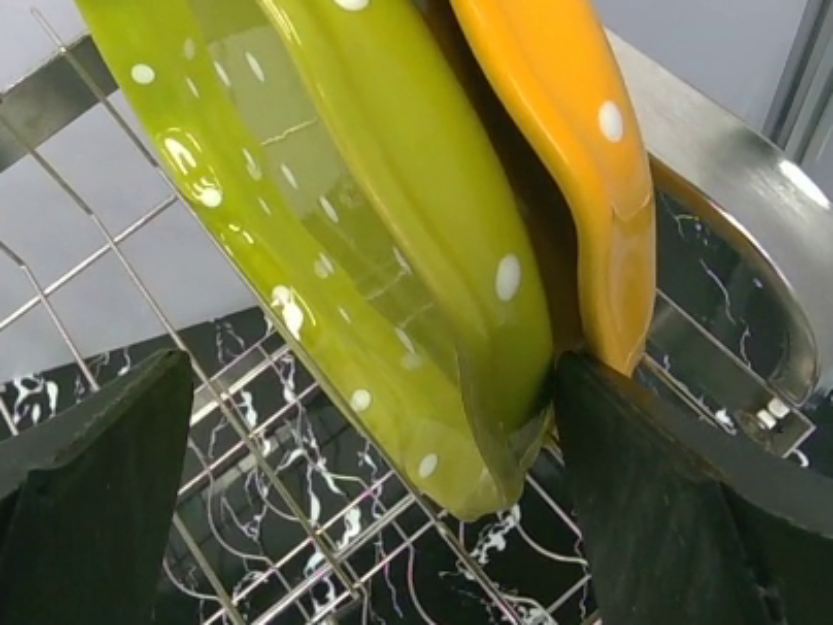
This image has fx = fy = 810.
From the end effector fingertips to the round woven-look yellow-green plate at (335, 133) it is 5.8 centimetres.
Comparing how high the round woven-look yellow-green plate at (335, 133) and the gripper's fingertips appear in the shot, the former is higher.
